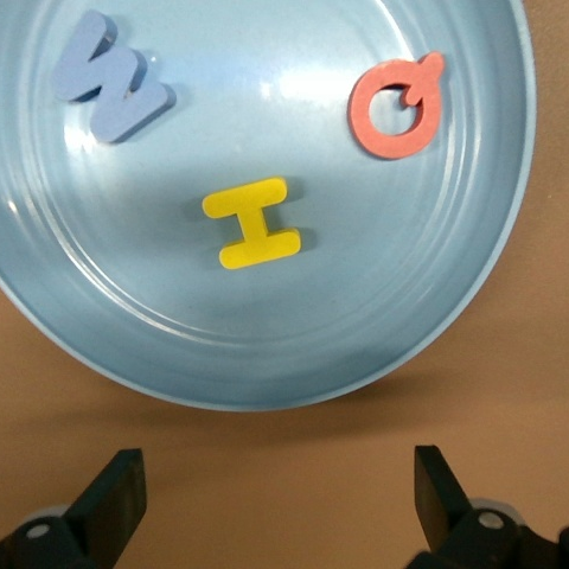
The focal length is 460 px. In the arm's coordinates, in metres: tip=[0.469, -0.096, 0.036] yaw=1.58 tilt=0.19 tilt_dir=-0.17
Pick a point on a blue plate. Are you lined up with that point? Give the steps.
Blue plate: at (93, 231)
Going straight down, the gripper lands at: (288, 391)
Offset right in the image ~ -0.073 m
Offset up in the image ~ 0.074 m
Image right, in the arm's axes = (cos(yaw), sin(yaw)) = (cos(1.58), sin(1.58)) = (-0.009, 1.000)
Image up, in the arm's axes = (-sin(yaw), cos(yaw)) = (-1.000, -0.009)
Move = offset right * image right + offset up * image up = -0.073 * (-0.009, 1.000) + 0.074 * (-1.000, -0.009) = (-0.073, -0.074) m
Target = tip + move = (0.469, -0.096) + (-0.073, -0.074) = (0.396, -0.170) m
Distance to move = sqrt((-0.073)**2 + (-0.074)**2) = 0.104 m
Lined up (within 0.02 m)? 0.104 >= 0.02, so no
